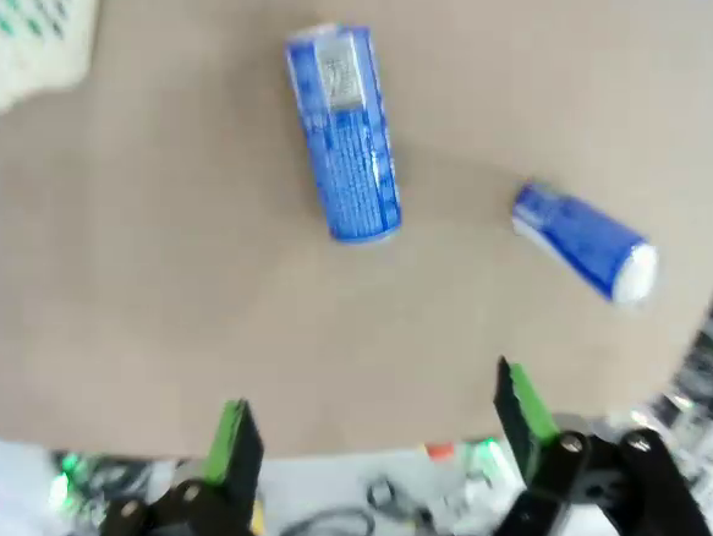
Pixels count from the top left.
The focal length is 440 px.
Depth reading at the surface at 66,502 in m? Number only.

0.475

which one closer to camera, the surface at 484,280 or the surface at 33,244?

surface at 33,244

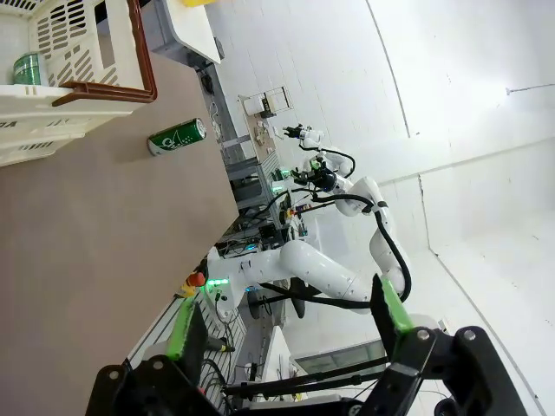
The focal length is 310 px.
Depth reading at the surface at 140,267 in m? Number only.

0.553

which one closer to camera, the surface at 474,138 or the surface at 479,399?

surface at 479,399

